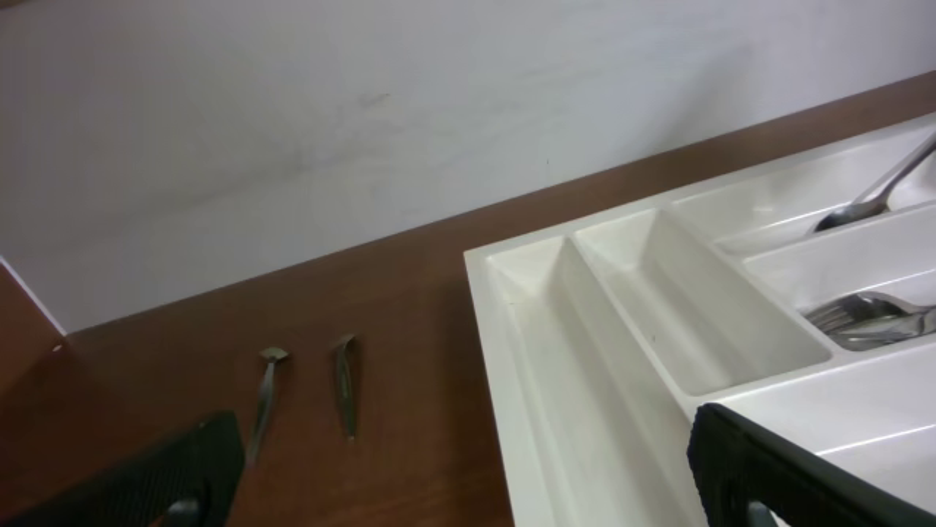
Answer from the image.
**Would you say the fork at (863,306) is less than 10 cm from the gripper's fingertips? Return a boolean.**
False

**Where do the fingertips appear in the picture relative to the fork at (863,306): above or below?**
Below

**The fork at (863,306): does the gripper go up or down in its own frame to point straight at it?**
Down

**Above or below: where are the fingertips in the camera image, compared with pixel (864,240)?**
Below

